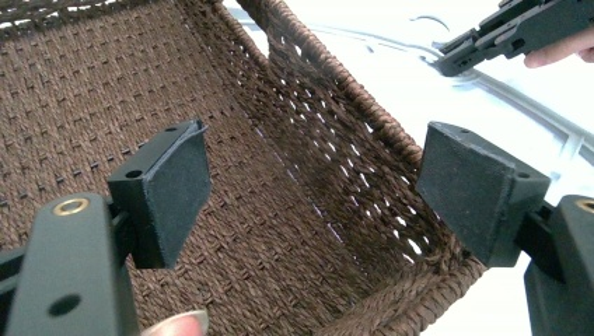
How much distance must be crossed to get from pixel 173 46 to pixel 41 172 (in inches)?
6.19

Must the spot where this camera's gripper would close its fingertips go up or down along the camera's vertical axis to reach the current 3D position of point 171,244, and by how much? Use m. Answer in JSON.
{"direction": "down", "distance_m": 0.026}

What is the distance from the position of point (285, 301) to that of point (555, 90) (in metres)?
0.36

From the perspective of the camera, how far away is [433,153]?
0.10 metres

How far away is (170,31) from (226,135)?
0.14 meters

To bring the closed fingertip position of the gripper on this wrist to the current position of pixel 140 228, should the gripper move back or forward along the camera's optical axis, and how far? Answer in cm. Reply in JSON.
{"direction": "back", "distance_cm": 3.1}

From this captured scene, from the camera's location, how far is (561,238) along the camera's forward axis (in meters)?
0.06

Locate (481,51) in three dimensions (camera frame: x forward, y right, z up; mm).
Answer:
(275, 168, 107)

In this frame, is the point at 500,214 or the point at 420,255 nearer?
the point at 500,214

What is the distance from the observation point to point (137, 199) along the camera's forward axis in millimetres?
74

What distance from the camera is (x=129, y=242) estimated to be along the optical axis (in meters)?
0.07

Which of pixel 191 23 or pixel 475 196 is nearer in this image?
pixel 475 196

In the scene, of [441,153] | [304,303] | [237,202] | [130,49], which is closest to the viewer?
[441,153]

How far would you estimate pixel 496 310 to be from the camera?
0.21 meters

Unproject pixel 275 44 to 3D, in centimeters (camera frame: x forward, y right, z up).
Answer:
(17.5, -1.3, 7.2)

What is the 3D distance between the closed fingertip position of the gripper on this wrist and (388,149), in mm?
43

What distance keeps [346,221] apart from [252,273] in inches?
2.77

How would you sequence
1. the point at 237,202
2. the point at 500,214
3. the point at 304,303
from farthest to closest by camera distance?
1. the point at 237,202
2. the point at 304,303
3. the point at 500,214

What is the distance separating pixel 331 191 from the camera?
200 millimetres

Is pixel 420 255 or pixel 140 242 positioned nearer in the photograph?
pixel 140 242

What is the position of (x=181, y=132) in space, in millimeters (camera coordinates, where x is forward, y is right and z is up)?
(96, -36, 11)

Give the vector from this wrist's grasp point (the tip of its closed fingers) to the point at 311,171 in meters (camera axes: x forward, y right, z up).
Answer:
(0.104, 0.005, -0.007)

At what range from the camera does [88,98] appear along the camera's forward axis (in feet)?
0.83

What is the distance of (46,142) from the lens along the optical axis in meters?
0.23

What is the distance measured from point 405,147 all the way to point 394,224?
0.05 metres

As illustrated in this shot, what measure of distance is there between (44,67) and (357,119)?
0.942ft

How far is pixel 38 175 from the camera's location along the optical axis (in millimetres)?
216
